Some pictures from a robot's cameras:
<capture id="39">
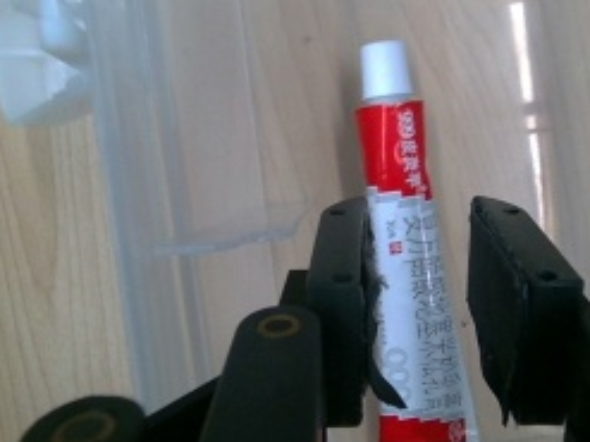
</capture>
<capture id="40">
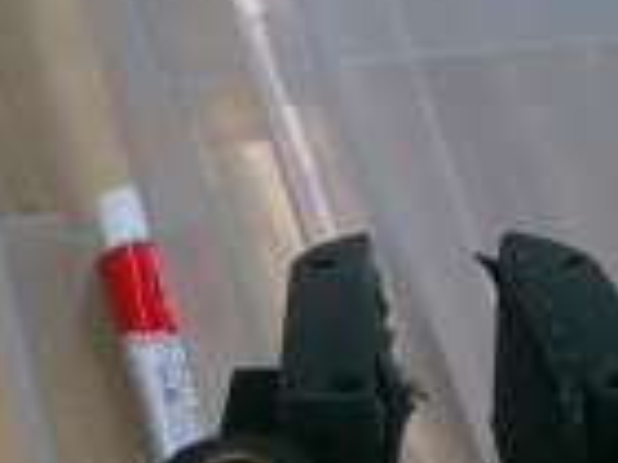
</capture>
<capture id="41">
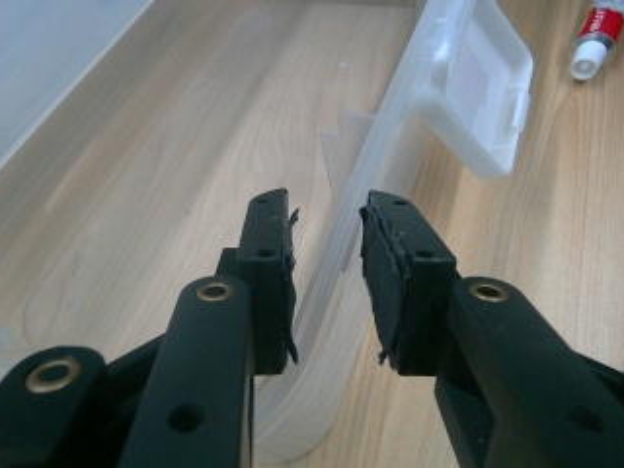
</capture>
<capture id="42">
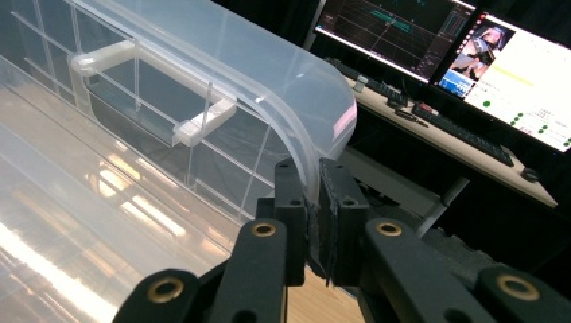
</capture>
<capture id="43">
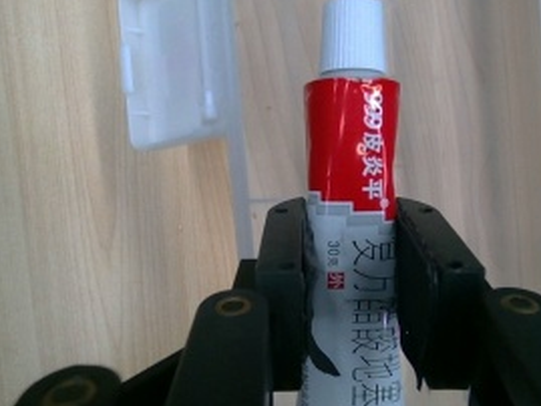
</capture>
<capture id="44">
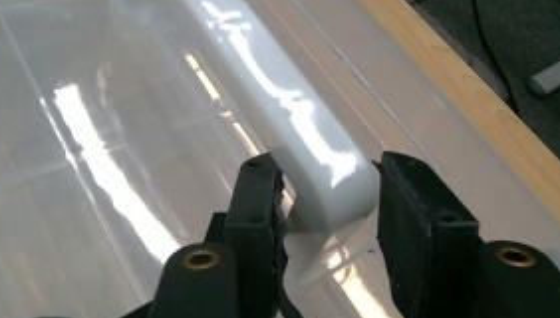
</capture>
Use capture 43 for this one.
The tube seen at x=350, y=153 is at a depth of 9.1 cm.
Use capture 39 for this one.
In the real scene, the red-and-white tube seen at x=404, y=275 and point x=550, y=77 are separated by 8.2 cm, point to point.
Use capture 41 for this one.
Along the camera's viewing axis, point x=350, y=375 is 17.9 cm out.
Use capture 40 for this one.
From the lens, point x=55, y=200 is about 28.0 cm away.
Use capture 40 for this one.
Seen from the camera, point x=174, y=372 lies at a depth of 24.6 cm.
